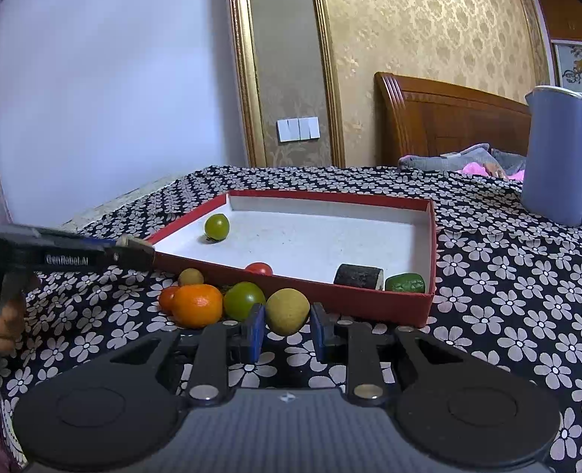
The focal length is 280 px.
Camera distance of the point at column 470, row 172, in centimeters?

Somewhere near 85.6 centimeters.

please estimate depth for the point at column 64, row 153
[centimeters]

Roughly 76.7 centimeters.

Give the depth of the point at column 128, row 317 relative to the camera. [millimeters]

224 millimeters.

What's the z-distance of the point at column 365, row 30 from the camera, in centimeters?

That's 103.3 centimeters.

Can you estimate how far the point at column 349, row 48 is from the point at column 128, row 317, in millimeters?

Close to 1316 millimeters.

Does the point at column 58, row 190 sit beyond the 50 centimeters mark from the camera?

Yes.

